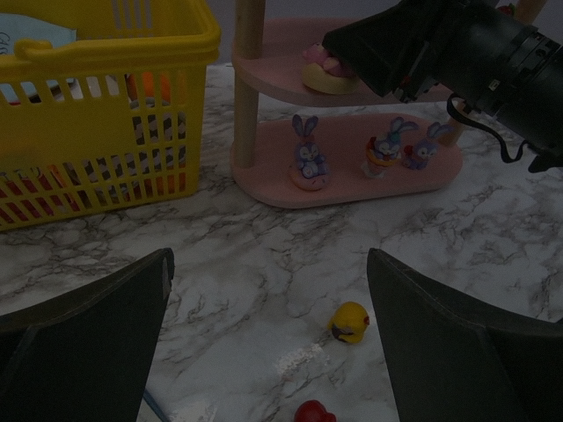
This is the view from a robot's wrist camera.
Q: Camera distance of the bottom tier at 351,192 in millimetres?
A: 500 mm
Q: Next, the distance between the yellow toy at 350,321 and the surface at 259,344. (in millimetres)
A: 104 mm
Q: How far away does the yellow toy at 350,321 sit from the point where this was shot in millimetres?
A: 355 mm
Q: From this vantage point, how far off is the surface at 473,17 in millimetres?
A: 227 mm
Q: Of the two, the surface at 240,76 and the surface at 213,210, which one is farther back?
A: the surface at 213,210
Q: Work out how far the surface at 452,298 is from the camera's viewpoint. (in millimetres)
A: 90 mm
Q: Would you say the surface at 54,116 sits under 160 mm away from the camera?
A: no
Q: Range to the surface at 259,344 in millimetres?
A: 381 mm
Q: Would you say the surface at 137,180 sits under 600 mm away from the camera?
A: yes
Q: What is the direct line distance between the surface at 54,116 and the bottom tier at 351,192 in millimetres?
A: 365 mm
